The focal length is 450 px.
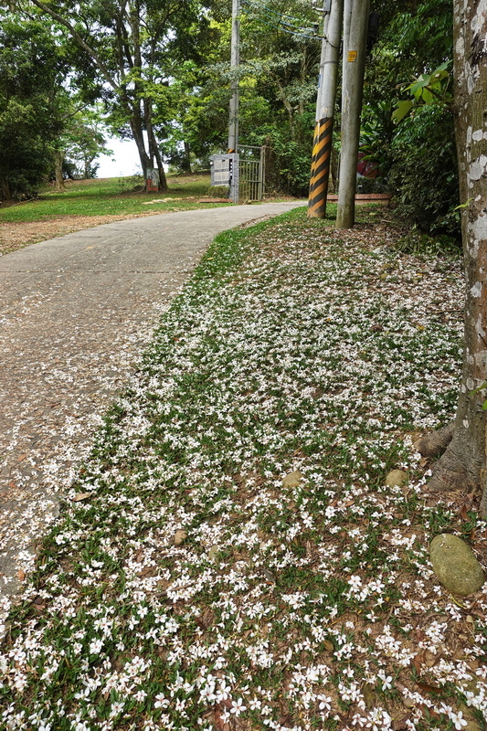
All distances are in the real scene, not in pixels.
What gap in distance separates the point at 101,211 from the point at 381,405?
47.3ft

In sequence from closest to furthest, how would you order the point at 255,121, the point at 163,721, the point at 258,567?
the point at 163,721, the point at 258,567, the point at 255,121

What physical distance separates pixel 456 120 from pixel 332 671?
224 centimetres

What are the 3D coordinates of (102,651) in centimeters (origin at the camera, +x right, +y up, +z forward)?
(-54, -109, 171)

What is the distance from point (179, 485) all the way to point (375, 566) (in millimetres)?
1099

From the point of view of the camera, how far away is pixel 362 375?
3.38 metres

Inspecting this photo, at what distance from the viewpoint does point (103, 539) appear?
7.14ft

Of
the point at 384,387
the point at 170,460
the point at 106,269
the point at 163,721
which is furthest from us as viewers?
the point at 106,269

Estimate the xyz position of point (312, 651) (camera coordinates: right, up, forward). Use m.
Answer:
(0.26, -1.07, 1.68)

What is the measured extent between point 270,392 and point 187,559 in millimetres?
1478

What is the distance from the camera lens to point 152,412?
10.4ft

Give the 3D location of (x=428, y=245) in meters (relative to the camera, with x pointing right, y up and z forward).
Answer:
(2.62, 1.71, 6.39)

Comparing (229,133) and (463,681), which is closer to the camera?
(463,681)

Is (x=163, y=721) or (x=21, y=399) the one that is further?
(x=21, y=399)

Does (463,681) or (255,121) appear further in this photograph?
(255,121)

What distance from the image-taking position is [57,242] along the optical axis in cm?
888

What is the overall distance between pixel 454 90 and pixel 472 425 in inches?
57.6

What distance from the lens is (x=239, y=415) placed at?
3059 millimetres

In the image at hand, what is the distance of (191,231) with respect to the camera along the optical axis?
9.42 metres

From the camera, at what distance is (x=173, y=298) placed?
5.43m

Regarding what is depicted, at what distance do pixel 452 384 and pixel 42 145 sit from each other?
24.2 meters

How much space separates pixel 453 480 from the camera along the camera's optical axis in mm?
2230

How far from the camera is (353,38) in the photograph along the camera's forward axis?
6715 mm
